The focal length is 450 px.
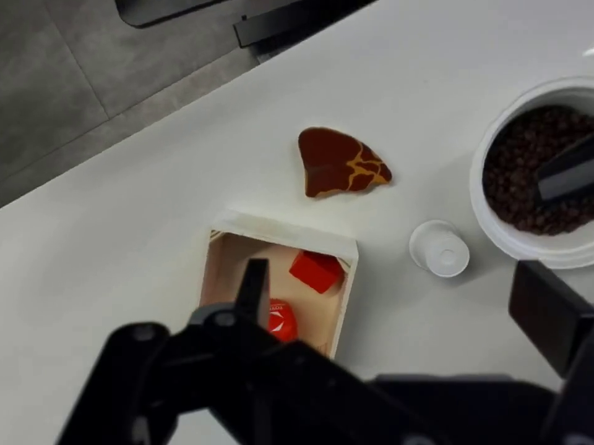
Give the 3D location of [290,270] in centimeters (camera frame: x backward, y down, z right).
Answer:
(-42.4, 4.5, -0.6)

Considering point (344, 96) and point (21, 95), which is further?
point (21, 95)

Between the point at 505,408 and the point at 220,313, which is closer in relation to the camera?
the point at 505,408

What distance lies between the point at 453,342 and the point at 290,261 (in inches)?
7.23

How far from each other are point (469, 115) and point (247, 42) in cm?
86.8

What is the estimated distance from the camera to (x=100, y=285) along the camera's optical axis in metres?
0.476

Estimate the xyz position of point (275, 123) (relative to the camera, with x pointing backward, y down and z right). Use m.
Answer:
(-0.426, -0.093, -0.020)

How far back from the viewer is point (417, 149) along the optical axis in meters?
0.419

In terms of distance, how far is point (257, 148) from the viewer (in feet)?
1.420

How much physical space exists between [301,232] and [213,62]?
964mm

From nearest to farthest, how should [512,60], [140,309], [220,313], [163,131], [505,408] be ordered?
1. [505,408]
2. [220,313]
3. [512,60]
4. [163,131]
5. [140,309]

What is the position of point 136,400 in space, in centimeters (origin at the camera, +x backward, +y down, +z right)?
(-8.7, 3.4, -3.1)

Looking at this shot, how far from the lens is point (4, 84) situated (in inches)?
51.99

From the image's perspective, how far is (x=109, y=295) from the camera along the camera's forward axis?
0.477 meters

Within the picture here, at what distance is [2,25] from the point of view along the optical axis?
1294 mm

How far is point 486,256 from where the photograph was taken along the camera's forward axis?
17.09 inches

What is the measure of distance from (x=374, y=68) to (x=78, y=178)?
0.307 metres

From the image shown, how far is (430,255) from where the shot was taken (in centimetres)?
39.1

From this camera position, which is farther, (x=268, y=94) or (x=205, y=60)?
(x=205, y=60)

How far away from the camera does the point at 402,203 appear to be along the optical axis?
0.430 meters

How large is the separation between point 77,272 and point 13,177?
43.17 inches

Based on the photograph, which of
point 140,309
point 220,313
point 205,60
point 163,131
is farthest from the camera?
point 205,60

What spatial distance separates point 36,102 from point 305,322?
1.228 meters
